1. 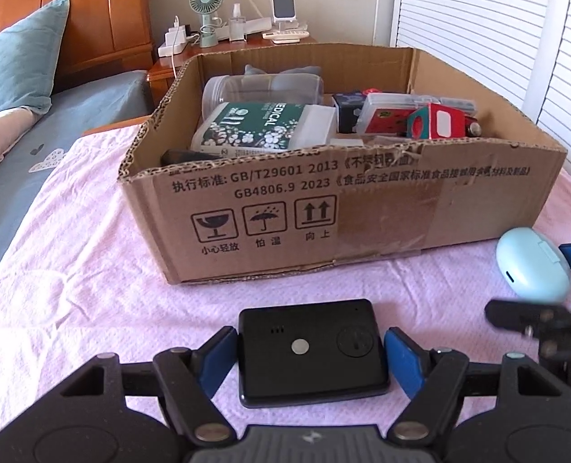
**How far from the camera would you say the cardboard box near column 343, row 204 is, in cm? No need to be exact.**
It's 16 cm away.

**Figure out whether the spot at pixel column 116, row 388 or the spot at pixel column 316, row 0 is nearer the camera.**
I'd say the spot at pixel column 116, row 388.

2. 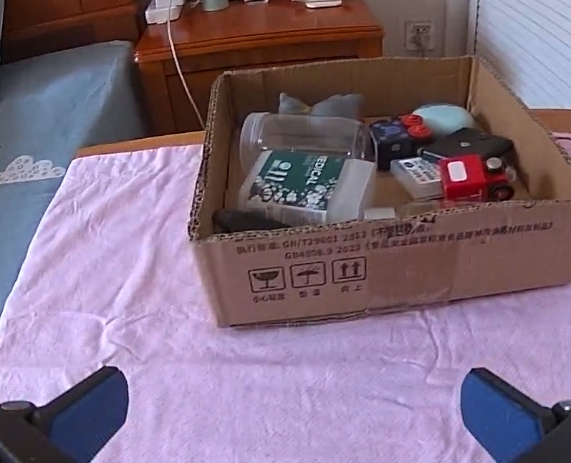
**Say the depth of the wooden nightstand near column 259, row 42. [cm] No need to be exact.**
Somewhere near 95 cm.

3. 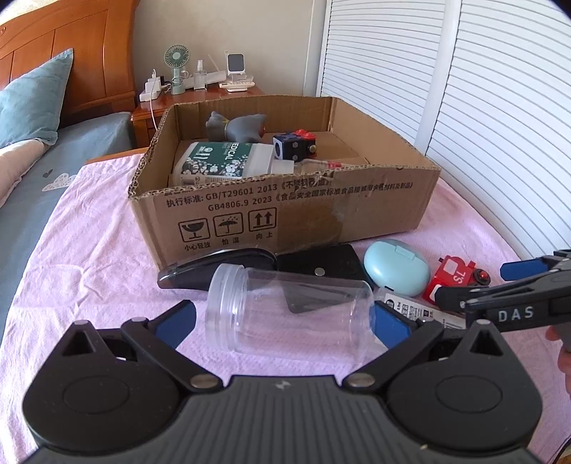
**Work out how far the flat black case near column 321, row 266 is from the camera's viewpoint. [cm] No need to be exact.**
Around 21 cm.

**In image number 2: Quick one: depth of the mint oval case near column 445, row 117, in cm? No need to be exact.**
Approximately 45 cm.

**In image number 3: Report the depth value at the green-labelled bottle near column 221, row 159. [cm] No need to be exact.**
22 cm from the camera.

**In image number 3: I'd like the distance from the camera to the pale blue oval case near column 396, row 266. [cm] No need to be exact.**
The pale blue oval case near column 396, row 266 sits about 19 cm away.

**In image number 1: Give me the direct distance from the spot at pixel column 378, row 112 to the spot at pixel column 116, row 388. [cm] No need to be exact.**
~23 cm

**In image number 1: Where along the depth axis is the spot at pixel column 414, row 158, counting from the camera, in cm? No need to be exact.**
That's 14 cm.

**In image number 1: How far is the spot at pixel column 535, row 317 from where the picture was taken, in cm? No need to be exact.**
Depth: 11 cm.

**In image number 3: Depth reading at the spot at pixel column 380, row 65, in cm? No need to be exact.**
It's roughly 69 cm from the lens.

